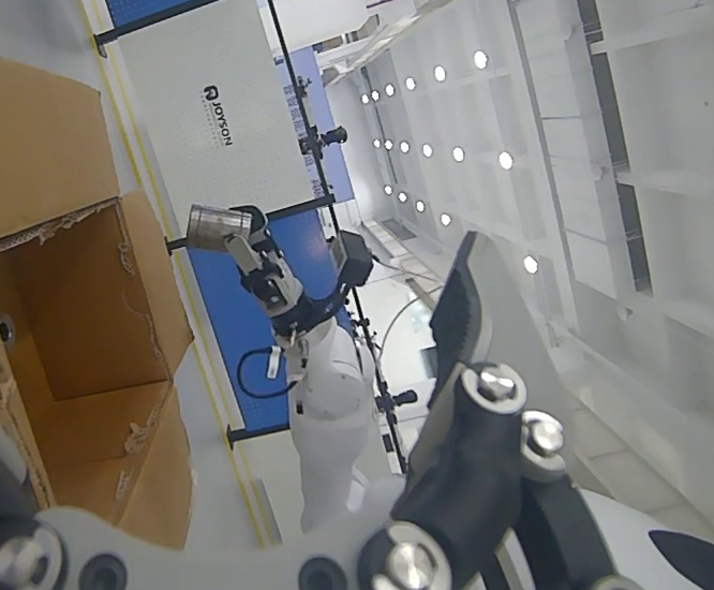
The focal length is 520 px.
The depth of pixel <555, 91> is 223.0 inches.
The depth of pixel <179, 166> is 119.6 inches.
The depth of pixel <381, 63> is 278.5 inches.
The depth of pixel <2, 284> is 19.7 inches.
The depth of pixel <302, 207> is 129.0 inches.
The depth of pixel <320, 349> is 25.7 inches.
